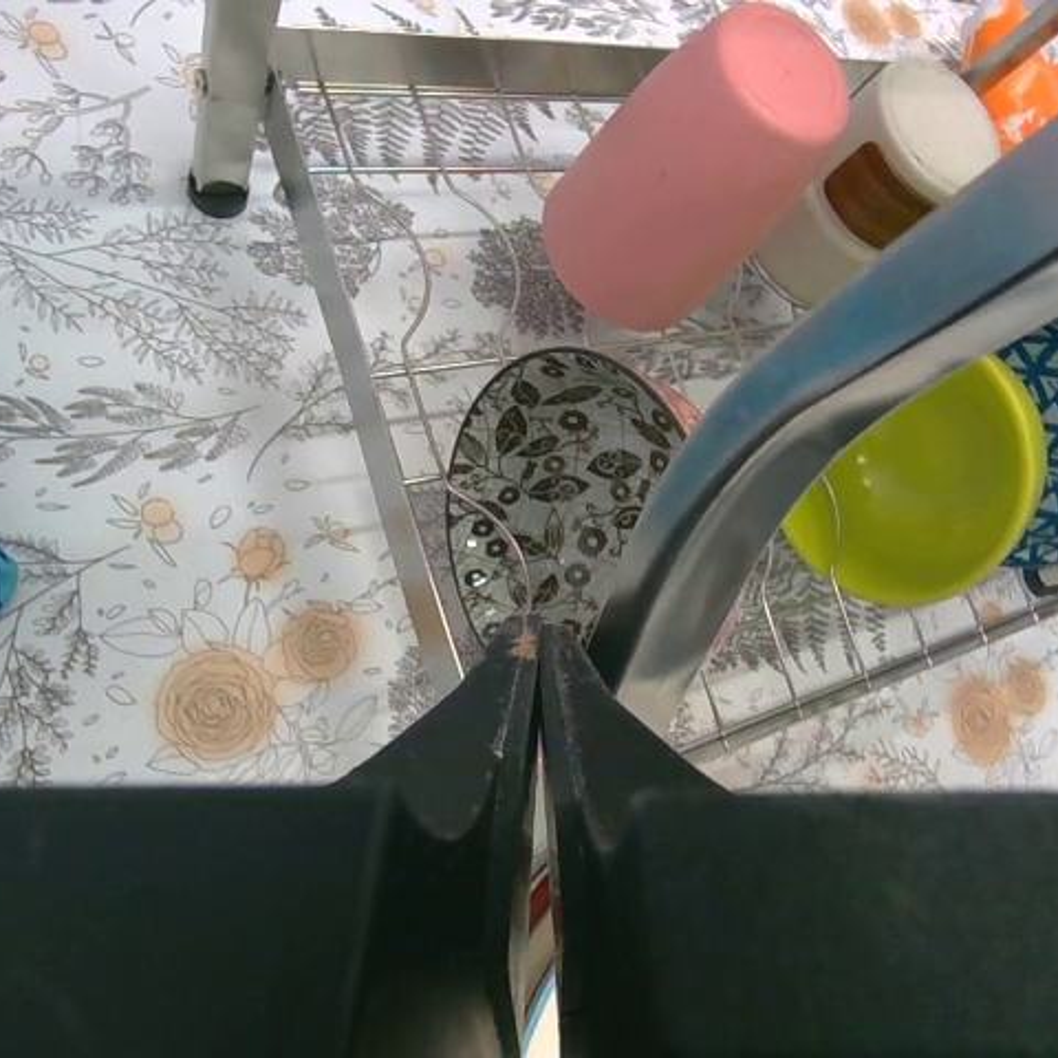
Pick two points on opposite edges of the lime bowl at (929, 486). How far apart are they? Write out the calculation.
True span ≈ 9.7 cm
Opposite edges: (830, 579), (1039, 416)
Span in the image = √((1039 − 830)² + (579 − 416)²) = 265 px
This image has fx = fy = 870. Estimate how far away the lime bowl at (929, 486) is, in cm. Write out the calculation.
Distance = focal length × true span / span in the image = 870 × 9.7 / 265 = 31.8 cm
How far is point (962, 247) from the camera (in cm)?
7.3
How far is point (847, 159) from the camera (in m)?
0.34
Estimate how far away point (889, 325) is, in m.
0.08
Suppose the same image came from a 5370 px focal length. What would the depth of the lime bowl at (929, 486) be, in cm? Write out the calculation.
Distance = focal length × true span / span in the image = 5370 × 9.7 / 265 = 196.6 cm
